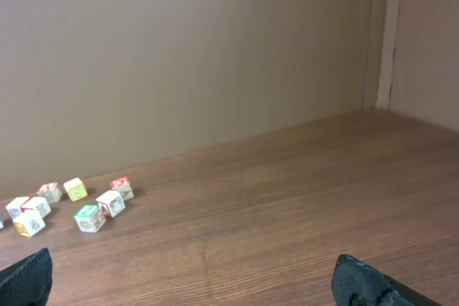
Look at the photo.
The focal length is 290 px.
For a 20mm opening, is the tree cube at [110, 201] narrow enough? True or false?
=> false
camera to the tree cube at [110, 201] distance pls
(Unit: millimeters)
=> It's roughly 458mm from the lens.
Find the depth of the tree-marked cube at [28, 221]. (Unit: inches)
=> 18.2in from the camera.
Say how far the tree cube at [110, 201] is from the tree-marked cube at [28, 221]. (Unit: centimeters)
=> About 13.7cm.
